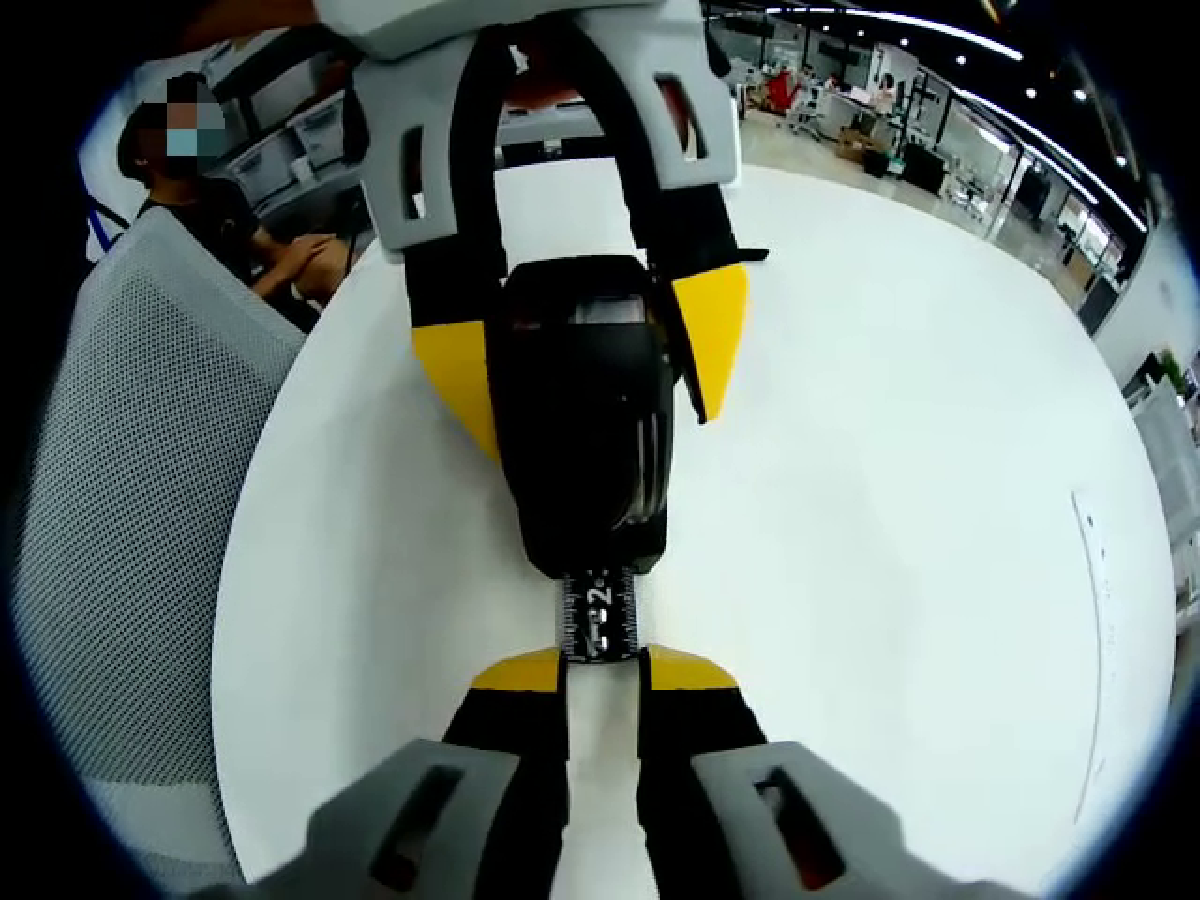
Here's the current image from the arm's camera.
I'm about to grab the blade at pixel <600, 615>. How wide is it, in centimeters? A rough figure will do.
about 2 centimeters

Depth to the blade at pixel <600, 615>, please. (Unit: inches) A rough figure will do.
about 5 inches

